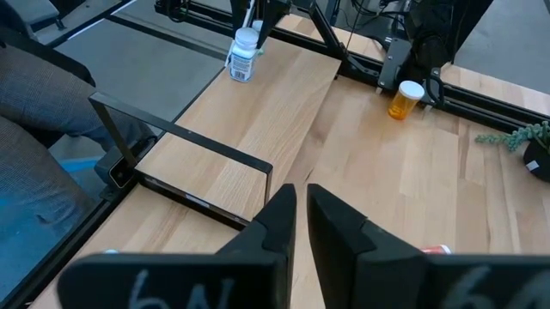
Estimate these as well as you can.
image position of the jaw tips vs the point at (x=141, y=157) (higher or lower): lower
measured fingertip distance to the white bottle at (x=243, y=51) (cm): 41
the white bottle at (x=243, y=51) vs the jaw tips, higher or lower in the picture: higher
